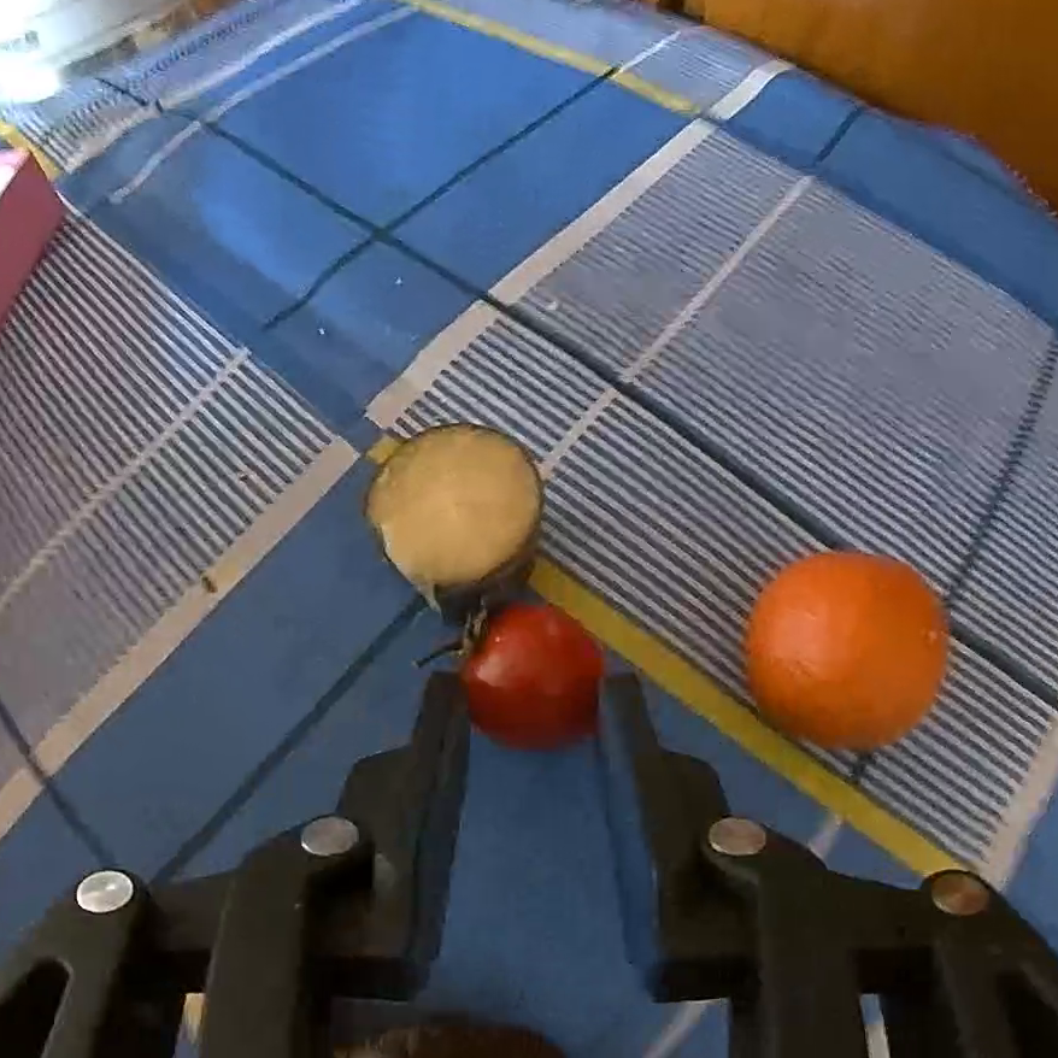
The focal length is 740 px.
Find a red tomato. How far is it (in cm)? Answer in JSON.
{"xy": [535, 669], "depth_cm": 12.3}
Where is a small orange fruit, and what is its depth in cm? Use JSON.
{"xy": [844, 632], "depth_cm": 11.3}
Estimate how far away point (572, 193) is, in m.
0.198
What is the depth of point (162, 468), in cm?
16.0
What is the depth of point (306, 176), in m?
0.201
